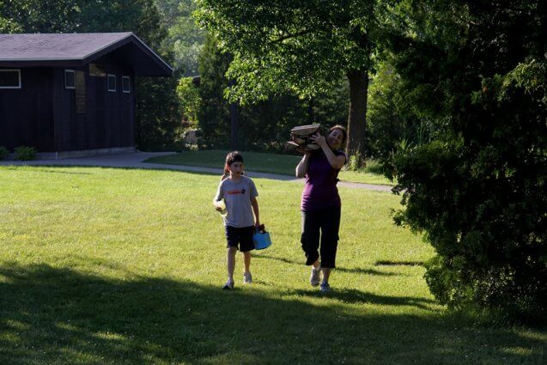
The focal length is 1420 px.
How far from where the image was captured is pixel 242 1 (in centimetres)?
3738

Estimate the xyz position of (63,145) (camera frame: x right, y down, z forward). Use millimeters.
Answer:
(-6850, -1202, 46360)

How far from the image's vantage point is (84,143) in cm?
4876

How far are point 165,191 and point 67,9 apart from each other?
165 ft

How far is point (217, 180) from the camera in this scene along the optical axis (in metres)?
36.1

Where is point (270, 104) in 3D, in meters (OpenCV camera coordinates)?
(-0.12, -3.57, 65.08)

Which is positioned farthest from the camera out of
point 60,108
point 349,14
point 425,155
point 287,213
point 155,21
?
point 155,21

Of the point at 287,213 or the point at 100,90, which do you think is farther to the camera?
the point at 100,90

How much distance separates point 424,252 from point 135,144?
136 ft

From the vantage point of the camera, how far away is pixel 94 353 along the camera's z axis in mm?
10234

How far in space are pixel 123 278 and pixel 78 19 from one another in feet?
215

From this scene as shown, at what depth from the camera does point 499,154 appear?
37.8 feet

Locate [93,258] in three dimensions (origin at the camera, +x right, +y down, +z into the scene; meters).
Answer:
(-2.15, 0.90, 17.01)

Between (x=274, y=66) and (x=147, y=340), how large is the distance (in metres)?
29.1

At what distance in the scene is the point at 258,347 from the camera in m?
10.7

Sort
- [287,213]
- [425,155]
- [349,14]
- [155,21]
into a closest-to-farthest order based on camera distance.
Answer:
[425,155]
[287,213]
[349,14]
[155,21]

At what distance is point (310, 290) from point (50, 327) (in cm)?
369

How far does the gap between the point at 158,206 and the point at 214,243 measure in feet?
21.9

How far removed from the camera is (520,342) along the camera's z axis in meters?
11.0

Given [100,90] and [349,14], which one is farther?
[100,90]

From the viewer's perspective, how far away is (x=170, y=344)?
35.3 feet

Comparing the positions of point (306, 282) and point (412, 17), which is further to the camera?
point (306, 282)

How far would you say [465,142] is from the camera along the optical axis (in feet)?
39.7
